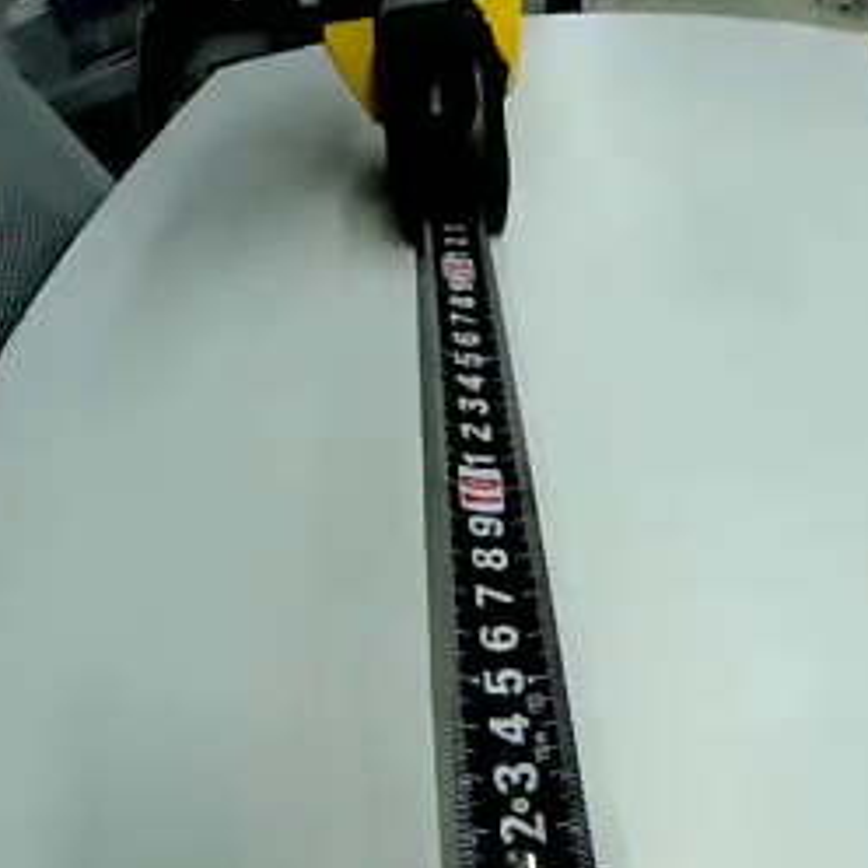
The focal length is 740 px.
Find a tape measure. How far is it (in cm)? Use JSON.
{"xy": [523, 862], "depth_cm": 12.1}
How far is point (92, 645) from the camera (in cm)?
16.5
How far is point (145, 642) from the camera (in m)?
0.166
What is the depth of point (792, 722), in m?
0.150
